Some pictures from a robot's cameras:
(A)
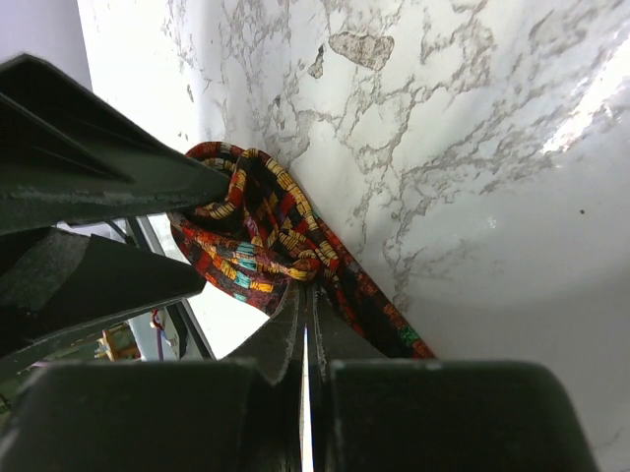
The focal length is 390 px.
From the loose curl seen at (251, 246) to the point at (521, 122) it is 95 mm.
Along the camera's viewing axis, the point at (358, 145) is 120 mm out.
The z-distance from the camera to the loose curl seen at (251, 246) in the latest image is 142 mm.
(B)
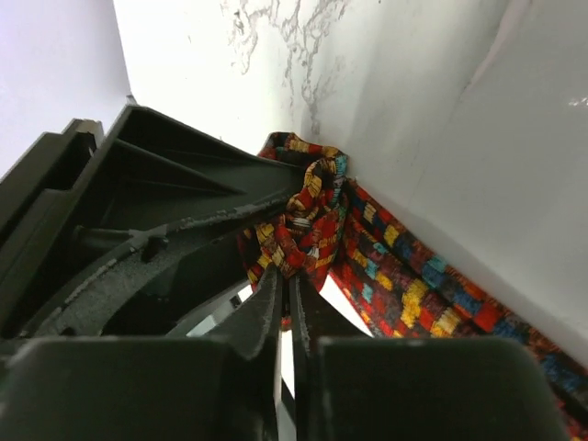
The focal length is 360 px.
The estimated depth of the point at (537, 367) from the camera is 33 mm.
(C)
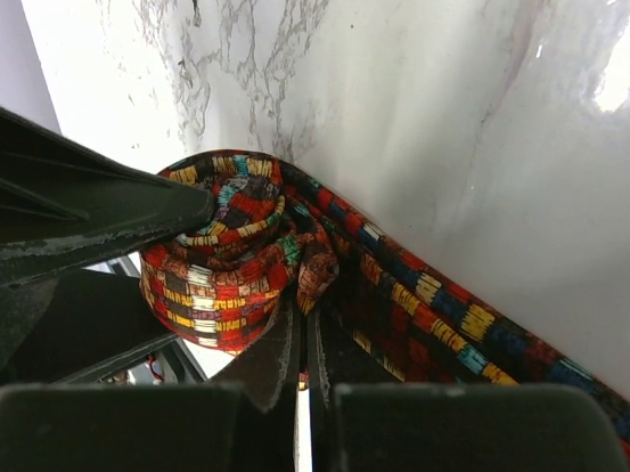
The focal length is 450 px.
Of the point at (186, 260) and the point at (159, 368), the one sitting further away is the point at (159, 368).
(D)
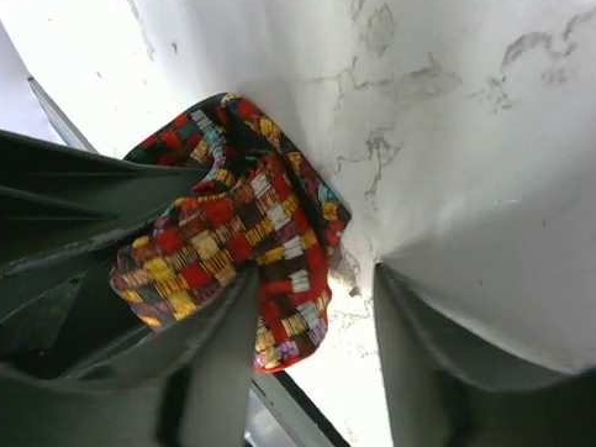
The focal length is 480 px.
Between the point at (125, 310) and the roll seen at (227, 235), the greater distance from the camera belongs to the point at (125, 310).
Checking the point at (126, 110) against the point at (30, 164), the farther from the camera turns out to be the point at (126, 110).
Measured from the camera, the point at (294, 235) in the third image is 136 mm away.
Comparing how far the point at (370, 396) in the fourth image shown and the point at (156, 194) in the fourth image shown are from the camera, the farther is the point at (370, 396) in the fourth image shown.
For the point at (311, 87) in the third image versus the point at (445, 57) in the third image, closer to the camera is the point at (445, 57) in the third image.
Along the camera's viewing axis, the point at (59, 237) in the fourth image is 150 mm out.
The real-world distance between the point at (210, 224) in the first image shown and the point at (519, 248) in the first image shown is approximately 109 mm.
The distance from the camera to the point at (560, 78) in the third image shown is 74 mm.
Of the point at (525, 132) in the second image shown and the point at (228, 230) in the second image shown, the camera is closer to the point at (525, 132) in the second image shown.
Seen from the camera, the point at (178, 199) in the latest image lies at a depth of 153 mm.
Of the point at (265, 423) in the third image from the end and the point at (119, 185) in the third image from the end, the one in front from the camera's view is the point at (265, 423) in the third image from the end.
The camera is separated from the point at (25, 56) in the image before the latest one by 558 mm.
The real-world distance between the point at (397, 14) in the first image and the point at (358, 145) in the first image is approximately 37 mm.
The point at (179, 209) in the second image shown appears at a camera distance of 128 mm.
